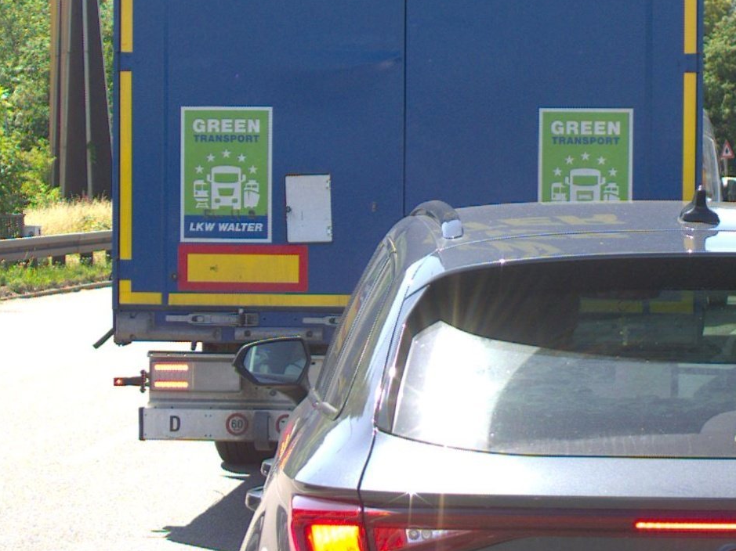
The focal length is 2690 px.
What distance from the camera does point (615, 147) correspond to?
11.4 meters

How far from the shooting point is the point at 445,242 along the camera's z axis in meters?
5.44

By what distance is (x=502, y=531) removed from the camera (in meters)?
4.19

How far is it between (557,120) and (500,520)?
732 cm

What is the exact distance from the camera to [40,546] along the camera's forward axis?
36.8 feet

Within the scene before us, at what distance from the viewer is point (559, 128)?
11.4 m

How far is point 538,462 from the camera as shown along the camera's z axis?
436 cm

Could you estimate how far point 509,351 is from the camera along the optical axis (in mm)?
4532

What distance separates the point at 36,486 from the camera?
1345 cm

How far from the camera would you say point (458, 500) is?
14.1 feet

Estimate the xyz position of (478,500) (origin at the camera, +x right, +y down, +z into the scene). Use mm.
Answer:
(176, 356, 4286)

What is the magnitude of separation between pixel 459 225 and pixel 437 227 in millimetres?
127

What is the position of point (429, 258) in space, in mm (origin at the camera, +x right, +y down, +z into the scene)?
(120, -32, 5235)

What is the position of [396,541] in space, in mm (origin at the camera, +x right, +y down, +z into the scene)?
(45, 424, 4308)
